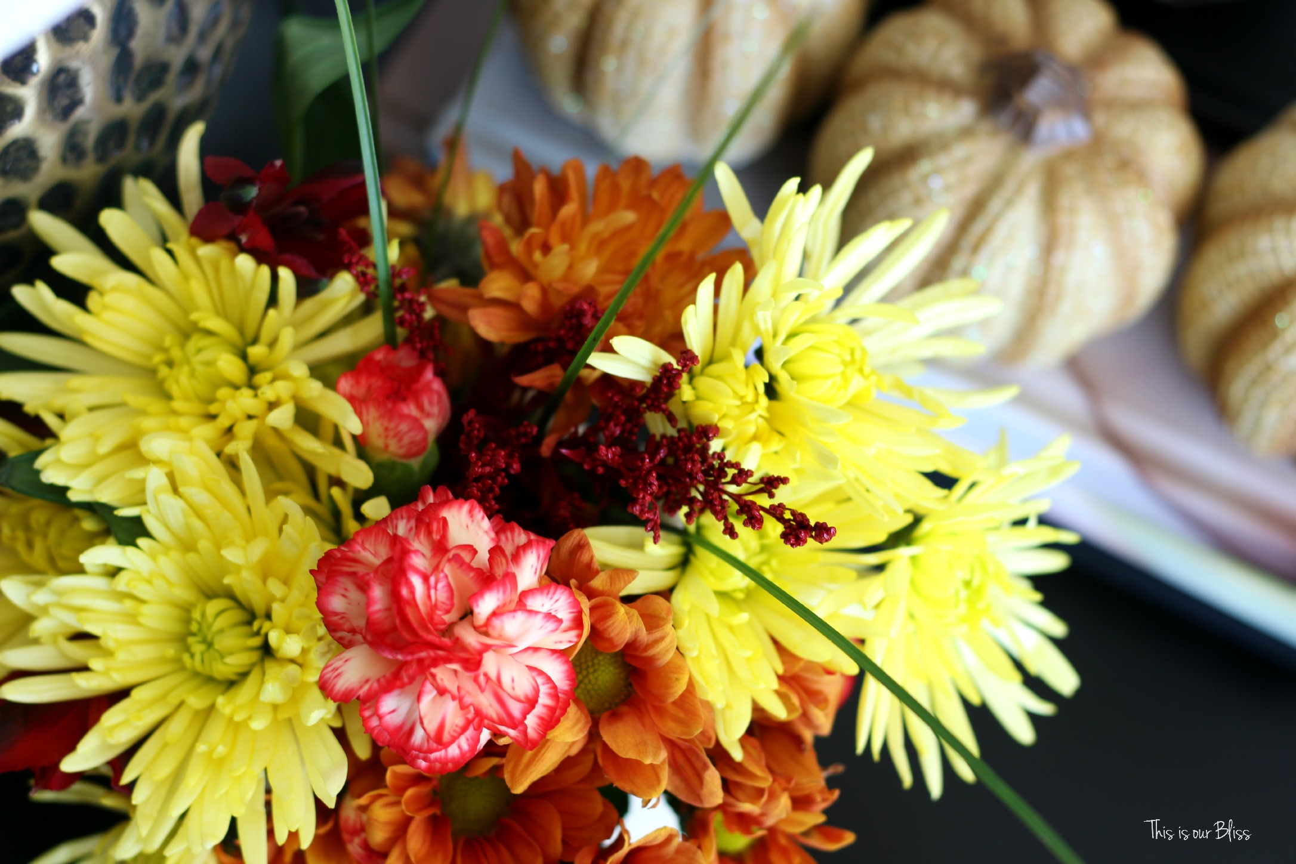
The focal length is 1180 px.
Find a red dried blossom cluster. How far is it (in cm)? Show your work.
Pixel: (682, 465)
Edges: (596, 421), (827, 540)
Apparent size = sqrt((827 - 596)**2 + (540 - 421)**2) = 260 px
Actual size ~ 5.9 cm
Depth = focal length * actual size / apparent size = 1180 * 5.9 / 260 = 26.8 cm
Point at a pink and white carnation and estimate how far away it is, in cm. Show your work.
Pixel: (447, 632)
Edges: (372, 526), (530, 746)
Apparent size = sqrt((530 - 372)**2 + (746 - 526)**2) = 271 px
Actual size ~ 5.4 cm
Depth = focal length * actual size / apparent size = 1180 * 5.4 / 271 = 23.5 cm
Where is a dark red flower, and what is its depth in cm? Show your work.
Pixel: (284, 214)
Edges: (204, 205), (367, 232)
Apparent size = sqrt((367 - 204)**2 + (232 - 205)**2) = 165 px
Actual size ~ 4.2 cm
Depth = focal length * actual size / apparent size = 1180 * 4.2 / 165 = 30.0 cm
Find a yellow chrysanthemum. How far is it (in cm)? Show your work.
Pixel: (823, 352)
Edges: (718, 182), (963, 473)
Apparent size = sqrt((963 - 718)**2 + (473 - 182)**2) = 380 px
Actual size ~ 9.1 cm
Depth = focal length * actual size / apparent size = 1180 * 9.1 / 380 = 28.3 cm
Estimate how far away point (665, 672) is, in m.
0.26
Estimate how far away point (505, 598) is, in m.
0.23
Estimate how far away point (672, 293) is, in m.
0.30
